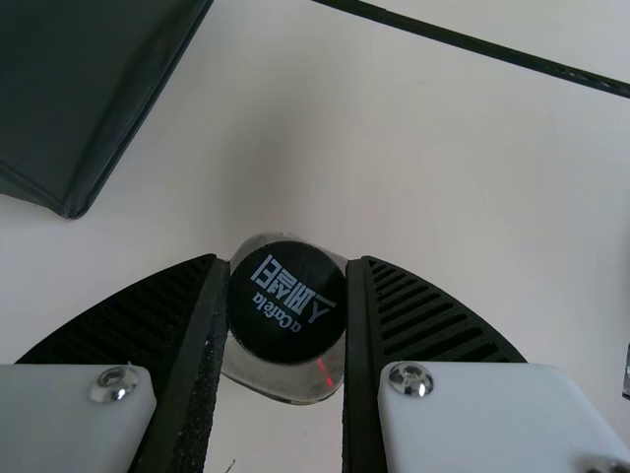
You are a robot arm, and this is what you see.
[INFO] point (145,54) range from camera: 301 millimetres.
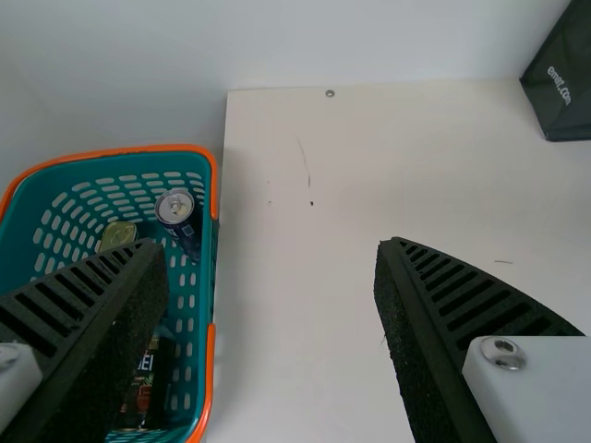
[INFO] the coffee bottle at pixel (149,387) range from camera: 469 millimetres.
